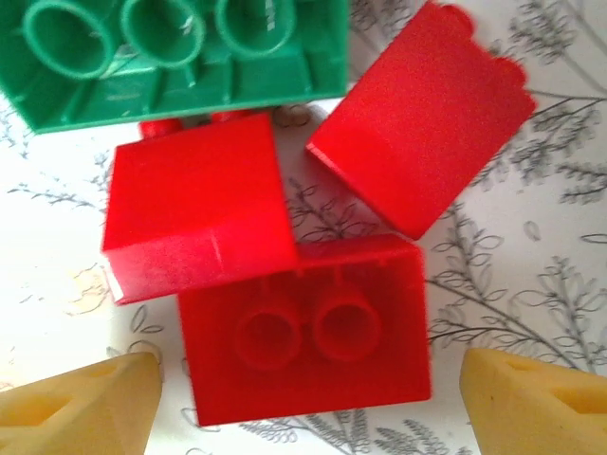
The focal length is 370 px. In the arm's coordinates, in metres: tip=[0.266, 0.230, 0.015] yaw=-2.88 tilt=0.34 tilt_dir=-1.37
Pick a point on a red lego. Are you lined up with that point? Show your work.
Red lego: at (437, 104)
Going straight down, the gripper lands at: (310, 368)
Offset right in the picture ≈ 0.026 m
Offset up in the picture ≈ 0.061 m
Picture right, in the arm's axes = (cos(yaw), sin(yaw)) = (cos(-2.88), sin(-2.88)) = (-0.966, -0.259)
Picture up, in the arm's axes = (-sin(yaw), cos(yaw)) = (0.259, -0.966)
Move = offset right × picture right + offset up × picture up = 0.026 × (-0.966, -0.259) + 0.061 × (0.259, -0.966) = (-0.009, -0.066) m
Target = tip + move = (0.266, 0.230) + (-0.009, -0.066) = (0.257, 0.164) m
Distance to move = √((-0.009)² + (-0.066)²) = 0.067 m
Lined up (within 0.02 m)? 0.067 ≥ 0.02, so no
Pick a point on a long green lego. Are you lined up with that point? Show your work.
Long green lego: at (85, 63)
Going straight down, the gripper lands at: (310, 368)
Offset right in the picture ≈ -0.041 m
Offset up in the picture ≈ 0.069 m
Picture right, in the arm's axes = (cos(yaw), sin(yaw)) = (cos(-2.88), sin(-2.88)) = (-0.966, -0.259)
Picture up, in the arm's axes = (-sin(yaw), cos(yaw)) = (0.259, -0.966)
Move = offset right × picture right + offset up × picture up = -0.041 × (-0.966, -0.259) + 0.069 × (0.259, -0.966) = (0.057, -0.056) m
Target = tip + move = (0.266, 0.230) + (0.057, -0.056) = (0.323, 0.174) m
Distance to move = √(0.057² + (-0.056)²) = 0.080 m
Lined up (within 0.02 m)? 0.080 ≥ 0.02, so no
